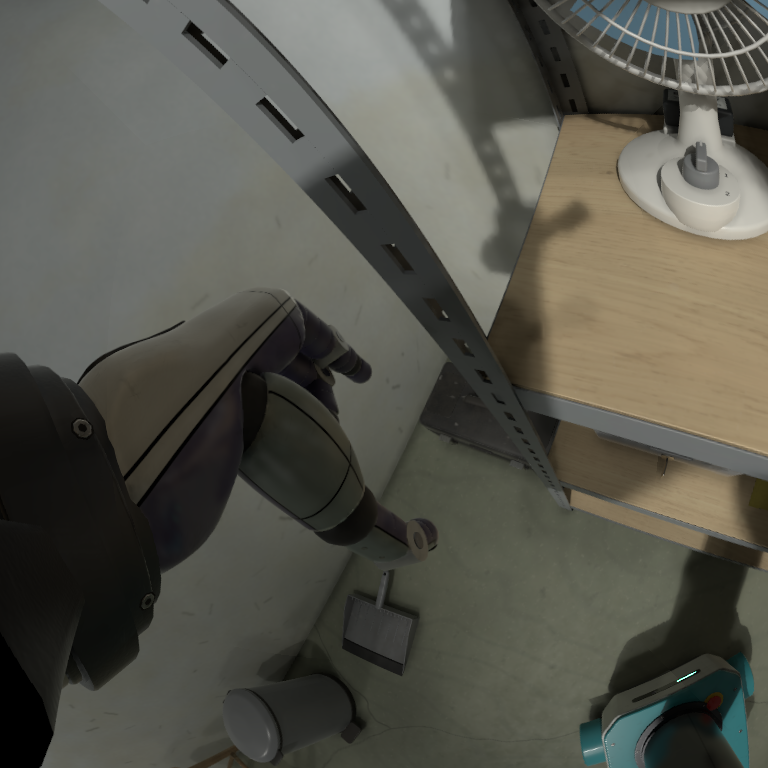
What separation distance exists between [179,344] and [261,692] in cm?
111.6

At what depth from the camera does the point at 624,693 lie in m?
0.444

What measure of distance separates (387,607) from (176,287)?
1.026m

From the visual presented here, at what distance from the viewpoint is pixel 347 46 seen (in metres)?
0.350

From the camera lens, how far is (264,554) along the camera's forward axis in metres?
0.834

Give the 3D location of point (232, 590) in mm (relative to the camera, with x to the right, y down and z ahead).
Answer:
(-404, 551, 772)

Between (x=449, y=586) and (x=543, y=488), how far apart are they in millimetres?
391

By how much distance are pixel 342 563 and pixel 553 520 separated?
69.5cm

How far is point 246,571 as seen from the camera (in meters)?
0.798

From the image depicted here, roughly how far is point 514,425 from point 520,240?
18.49 inches

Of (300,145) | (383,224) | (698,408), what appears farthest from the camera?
(698,408)

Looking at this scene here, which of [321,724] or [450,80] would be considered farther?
[321,724]

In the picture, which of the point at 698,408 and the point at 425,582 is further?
the point at 425,582

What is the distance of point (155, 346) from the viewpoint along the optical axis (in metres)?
0.064

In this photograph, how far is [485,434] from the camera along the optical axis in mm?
869

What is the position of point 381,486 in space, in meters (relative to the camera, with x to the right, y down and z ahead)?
(-0.008, 0.342, 1.146)

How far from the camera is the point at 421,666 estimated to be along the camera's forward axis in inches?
31.91

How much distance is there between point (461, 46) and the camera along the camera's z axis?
0.978ft

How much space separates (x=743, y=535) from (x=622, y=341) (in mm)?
435

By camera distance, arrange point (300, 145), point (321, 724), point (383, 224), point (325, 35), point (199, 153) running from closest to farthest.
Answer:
point (300, 145) < point (383, 224) < point (325, 35) < point (199, 153) < point (321, 724)

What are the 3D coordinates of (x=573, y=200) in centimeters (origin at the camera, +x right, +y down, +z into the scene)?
(17.4, -16.9, 26.2)

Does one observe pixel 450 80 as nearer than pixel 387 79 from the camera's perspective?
Yes

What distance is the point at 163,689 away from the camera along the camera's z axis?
61.5cm
